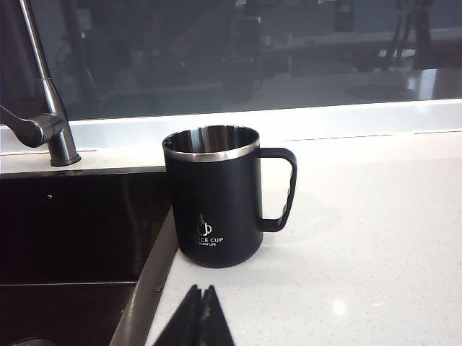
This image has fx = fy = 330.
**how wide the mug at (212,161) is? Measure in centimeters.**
~10.7 cm

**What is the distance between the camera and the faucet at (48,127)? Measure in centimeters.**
~51.2 cm

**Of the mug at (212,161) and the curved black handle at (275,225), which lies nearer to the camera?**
the mug

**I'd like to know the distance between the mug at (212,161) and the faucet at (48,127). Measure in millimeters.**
~385 mm

